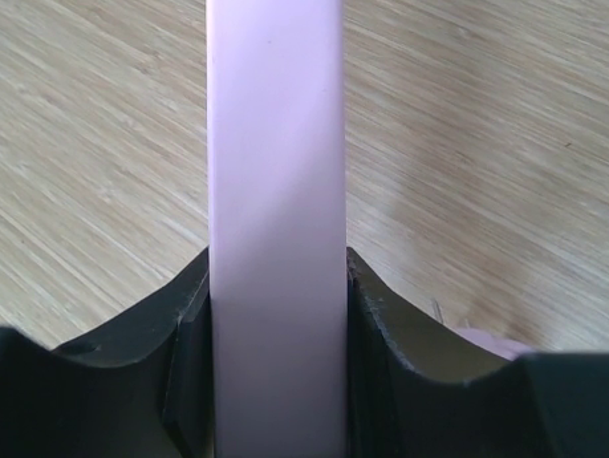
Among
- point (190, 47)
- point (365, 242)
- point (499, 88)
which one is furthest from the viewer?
point (190, 47)

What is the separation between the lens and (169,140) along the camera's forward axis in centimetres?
31.5

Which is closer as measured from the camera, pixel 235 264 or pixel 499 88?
pixel 235 264

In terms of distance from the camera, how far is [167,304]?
0.095 m

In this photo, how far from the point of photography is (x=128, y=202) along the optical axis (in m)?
0.328

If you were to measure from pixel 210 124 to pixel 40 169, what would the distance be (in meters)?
0.303

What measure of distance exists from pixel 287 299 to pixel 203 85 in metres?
0.233

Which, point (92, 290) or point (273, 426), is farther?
point (92, 290)

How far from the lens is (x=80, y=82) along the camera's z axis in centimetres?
33.7

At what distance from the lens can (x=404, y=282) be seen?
0.270m

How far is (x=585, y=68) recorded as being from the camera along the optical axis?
0.776 feet

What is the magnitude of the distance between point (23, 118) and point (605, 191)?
14.22 inches

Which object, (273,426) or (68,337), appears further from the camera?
(68,337)

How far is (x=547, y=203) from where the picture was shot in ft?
0.805

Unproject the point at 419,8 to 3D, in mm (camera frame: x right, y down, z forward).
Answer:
(59, -113, 260)

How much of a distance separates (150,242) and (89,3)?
166 mm

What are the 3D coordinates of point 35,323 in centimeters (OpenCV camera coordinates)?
(-18.8, 6.5, 36.0)

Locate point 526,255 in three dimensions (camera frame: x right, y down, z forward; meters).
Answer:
(0.105, 0.012, 0.250)

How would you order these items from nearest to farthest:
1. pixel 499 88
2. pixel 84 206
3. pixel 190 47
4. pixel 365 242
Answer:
pixel 499 88, pixel 365 242, pixel 190 47, pixel 84 206

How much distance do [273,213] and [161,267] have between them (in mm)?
238

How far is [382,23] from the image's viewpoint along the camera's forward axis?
10.52 inches

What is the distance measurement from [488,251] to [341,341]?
0.568 ft

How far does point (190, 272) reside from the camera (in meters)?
0.114
